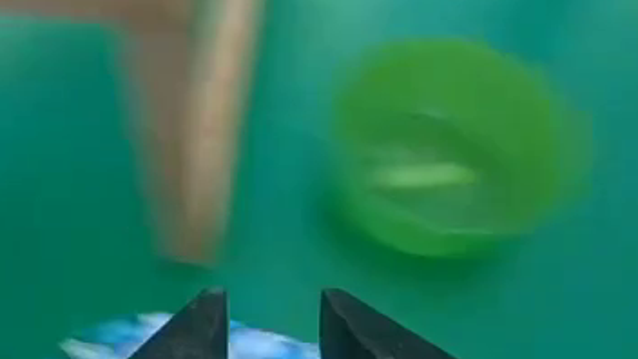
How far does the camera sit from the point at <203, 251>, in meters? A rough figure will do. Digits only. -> 0.27
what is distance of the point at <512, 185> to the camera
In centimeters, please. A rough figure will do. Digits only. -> 32
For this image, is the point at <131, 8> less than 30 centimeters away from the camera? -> Yes
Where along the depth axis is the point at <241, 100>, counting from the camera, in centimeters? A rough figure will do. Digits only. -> 34
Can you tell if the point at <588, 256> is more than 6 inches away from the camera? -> Yes
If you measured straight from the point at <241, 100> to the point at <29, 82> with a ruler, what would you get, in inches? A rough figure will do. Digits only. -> 5
